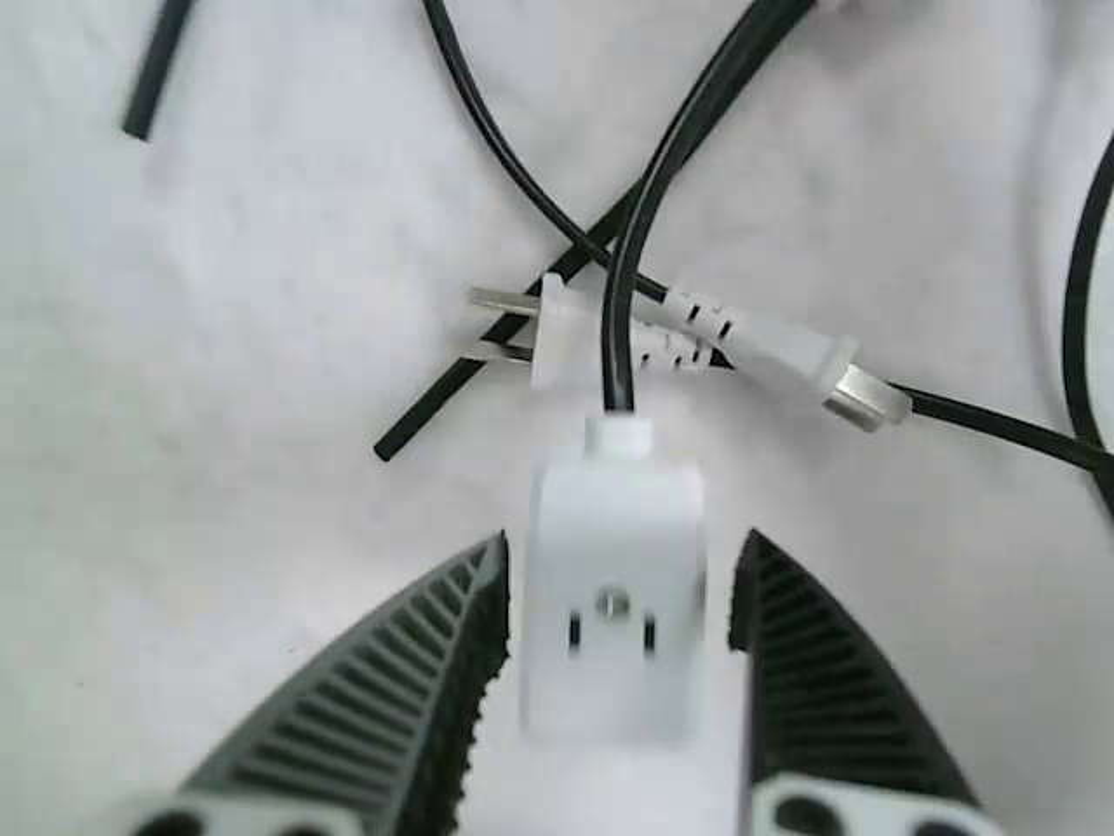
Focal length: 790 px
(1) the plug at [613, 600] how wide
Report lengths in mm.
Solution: 28 mm
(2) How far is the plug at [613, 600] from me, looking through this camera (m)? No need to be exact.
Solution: 0.12 m
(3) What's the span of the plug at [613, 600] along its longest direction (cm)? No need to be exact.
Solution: 5 cm
